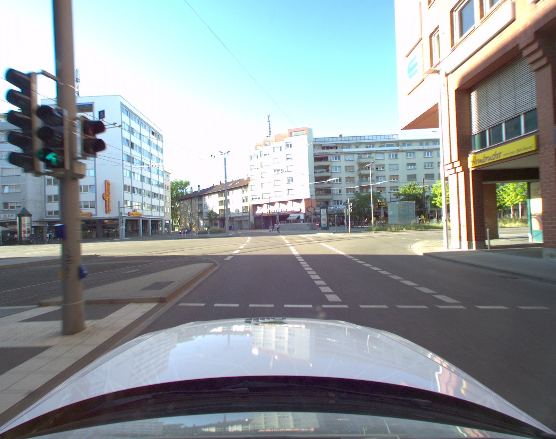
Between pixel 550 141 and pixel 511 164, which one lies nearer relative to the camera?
pixel 550 141

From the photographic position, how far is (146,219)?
52.3m

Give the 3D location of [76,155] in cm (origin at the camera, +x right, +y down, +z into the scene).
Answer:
(-300, -94, 359)

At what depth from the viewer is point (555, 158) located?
29.2 feet

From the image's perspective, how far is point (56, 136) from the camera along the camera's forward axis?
10.5ft

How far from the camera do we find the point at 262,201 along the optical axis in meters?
67.0

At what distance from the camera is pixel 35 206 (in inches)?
1603

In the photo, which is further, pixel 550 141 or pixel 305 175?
pixel 305 175

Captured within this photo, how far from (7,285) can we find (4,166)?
165ft

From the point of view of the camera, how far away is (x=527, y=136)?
31.7 feet

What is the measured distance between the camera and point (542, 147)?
30.4 ft

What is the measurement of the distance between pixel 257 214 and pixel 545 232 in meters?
63.8

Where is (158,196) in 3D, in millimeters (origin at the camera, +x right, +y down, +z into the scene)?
(-27720, -5342, 57027)

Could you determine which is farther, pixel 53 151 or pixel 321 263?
pixel 321 263

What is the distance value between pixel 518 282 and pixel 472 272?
1348 mm

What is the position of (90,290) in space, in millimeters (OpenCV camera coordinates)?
(-4243, 1577, 5448)

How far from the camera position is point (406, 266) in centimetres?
903

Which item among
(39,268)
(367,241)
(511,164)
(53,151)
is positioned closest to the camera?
(53,151)

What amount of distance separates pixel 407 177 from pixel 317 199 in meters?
22.1

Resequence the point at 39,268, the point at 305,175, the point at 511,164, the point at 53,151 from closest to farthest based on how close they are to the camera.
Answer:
the point at 53,151
the point at 39,268
the point at 511,164
the point at 305,175

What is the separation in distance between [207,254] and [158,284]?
23.8 ft

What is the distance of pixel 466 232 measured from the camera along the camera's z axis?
12.4 metres

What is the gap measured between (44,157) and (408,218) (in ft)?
151
